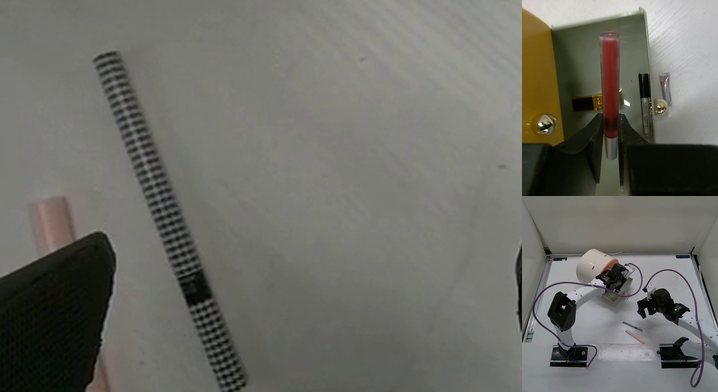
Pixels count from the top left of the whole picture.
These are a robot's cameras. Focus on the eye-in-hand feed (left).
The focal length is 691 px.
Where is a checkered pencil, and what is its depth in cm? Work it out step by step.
Pixel: (169, 222)
Edge pixels: (104, 53), (236, 391)
Size in pixels = √((236 - 104)² + (391 - 53)²) = 363 px
Physical size ≈ 13.1 cm
Distance = focal length · physical size / size in pixels = 691 · 13.1 / 363 = 24.9 cm
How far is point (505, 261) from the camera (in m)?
0.238
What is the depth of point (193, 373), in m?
0.254
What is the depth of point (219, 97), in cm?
24.6
